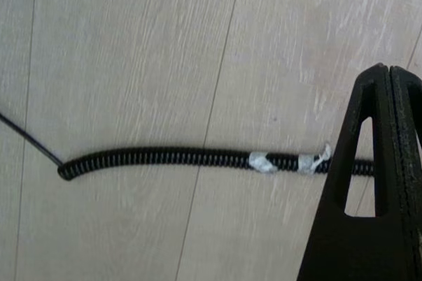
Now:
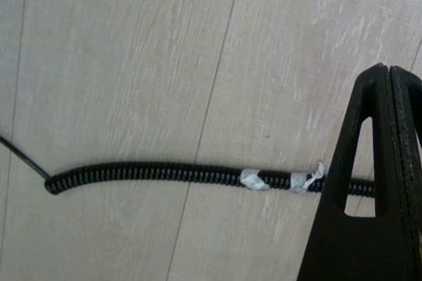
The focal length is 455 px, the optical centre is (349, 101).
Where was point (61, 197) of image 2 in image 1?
[74, 183]
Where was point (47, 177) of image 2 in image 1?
[60, 164]
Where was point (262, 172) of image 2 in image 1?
[269, 154]
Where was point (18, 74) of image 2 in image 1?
[30, 62]
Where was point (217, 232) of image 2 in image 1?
[227, 216]
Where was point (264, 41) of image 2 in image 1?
[269, 24]
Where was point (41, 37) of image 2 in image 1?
[51, 25]
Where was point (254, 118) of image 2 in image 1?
[261, 101]
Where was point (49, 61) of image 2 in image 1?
[59, 48]
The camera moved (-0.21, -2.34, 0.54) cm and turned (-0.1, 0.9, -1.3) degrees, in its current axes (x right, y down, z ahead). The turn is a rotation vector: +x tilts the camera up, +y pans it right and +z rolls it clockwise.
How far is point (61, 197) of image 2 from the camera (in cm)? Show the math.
Same point in image 1: (74, 183)
Lens distortion: small
Corrected for the turn = (74, 183) rotated by (0.1, -0.9, 1.3) degrees = (62, 177)
Parallax in y = 177 − 197 = -20 px
Pixels from centre = 177 − 101 = 76 px
Depth = (focal length × move down − pixels from centre × move ahead) ÷ parallax = (455 × (-2.34) − 76 × 0.54) ÷ (-20) = (-1064.7 − 41.04) ÷ (-20) = -1105.74 ÷ (-20) = 55.3 cm
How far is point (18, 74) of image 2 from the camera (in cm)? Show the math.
Same point in image 1: (30, 62)
Lens distortion: too large to triangulate
Estimated depth ≈ 50.5 cm
